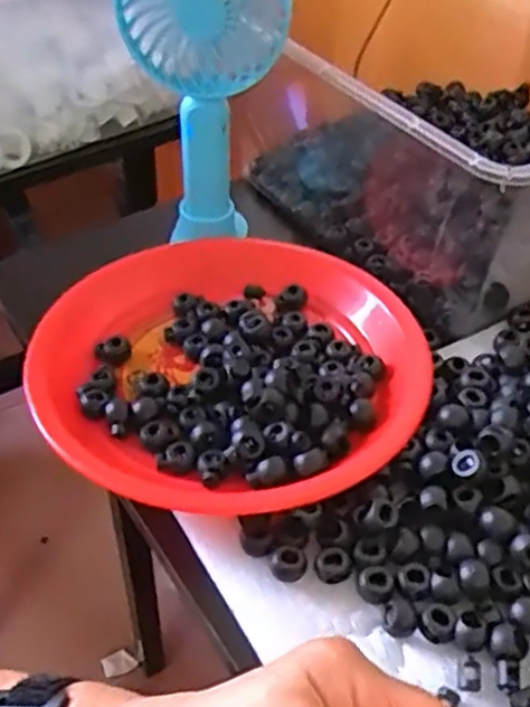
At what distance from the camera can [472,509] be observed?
1.256ft

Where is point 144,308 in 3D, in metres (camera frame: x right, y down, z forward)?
(-0.081, -0.030, 0.511)

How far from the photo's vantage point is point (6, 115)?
0.627m

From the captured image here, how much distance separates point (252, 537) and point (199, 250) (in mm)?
227

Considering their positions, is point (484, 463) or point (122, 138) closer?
point (484, 463)

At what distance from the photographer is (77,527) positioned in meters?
1.193

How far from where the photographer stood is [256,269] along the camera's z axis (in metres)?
0.527

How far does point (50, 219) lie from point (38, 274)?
0.858 ft

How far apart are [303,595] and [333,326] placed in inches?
7.02

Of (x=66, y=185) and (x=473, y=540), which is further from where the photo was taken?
(x=66, y=185)

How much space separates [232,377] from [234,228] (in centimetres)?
17.3

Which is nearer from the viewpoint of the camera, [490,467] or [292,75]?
[490,467]

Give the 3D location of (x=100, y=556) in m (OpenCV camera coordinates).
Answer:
(-0.256, 0.315, 1.170)

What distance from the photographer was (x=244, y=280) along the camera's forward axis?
0.526 m

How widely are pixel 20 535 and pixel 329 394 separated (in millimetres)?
890

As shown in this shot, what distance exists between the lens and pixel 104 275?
1.654 ft

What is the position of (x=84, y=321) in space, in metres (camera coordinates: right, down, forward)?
(-0.116, -0.020, 0.488)

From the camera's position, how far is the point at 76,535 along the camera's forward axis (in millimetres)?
1185

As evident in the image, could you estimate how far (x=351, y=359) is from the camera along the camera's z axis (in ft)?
1.517

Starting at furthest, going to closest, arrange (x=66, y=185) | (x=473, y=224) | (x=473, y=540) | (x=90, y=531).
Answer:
(x=90, y=531) > (x=66, y=185) > (x=473, y=224) > (x=473, y=540)

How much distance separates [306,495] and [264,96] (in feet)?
2.593

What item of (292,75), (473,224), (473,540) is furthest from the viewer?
(292,75)

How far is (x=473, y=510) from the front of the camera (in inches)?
15.07
